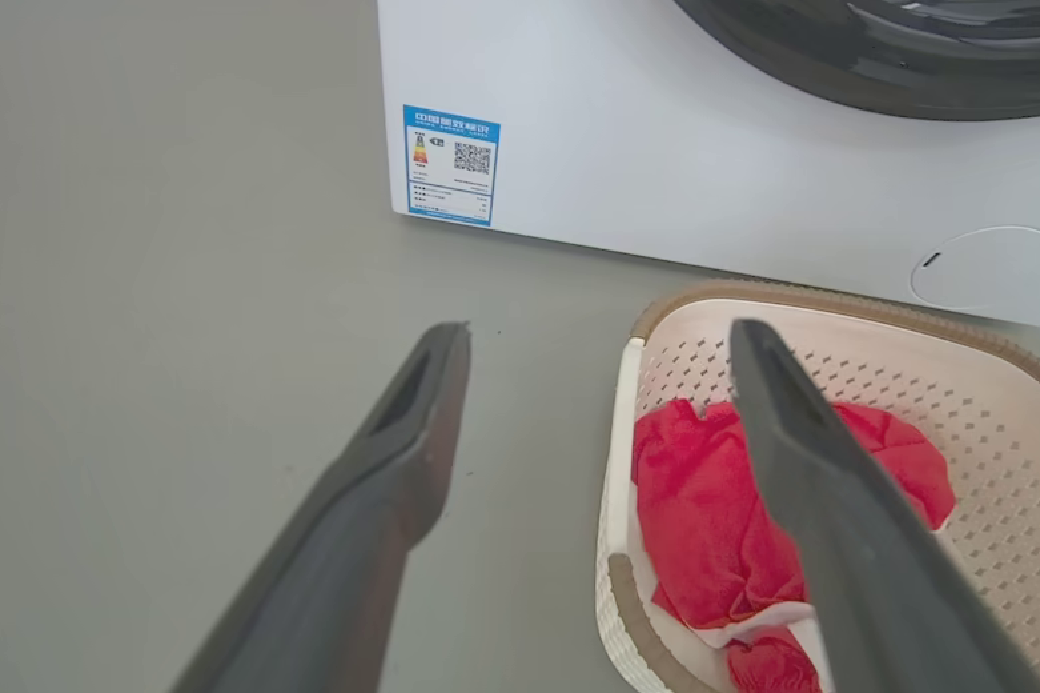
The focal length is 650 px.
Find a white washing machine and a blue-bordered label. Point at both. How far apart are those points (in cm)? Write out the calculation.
White washing machine: at (863, 39), depth ≈ 39.4 cm
Blue-bordered label: at (449, 139), depth ≈ 53.1 cm
Offset across the image ≈ 28.8 cm
Depth offset = 53.1 − 39.4 = 13.7 cm
Total distance = √(offset across the image² + depth offset²) = √(28.8² + 13.7²) = 31.9 cm
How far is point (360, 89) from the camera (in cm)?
67.9
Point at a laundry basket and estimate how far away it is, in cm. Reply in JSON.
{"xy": [894, 359], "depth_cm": 46.2}
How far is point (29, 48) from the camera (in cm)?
60.5
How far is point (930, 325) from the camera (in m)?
0.43
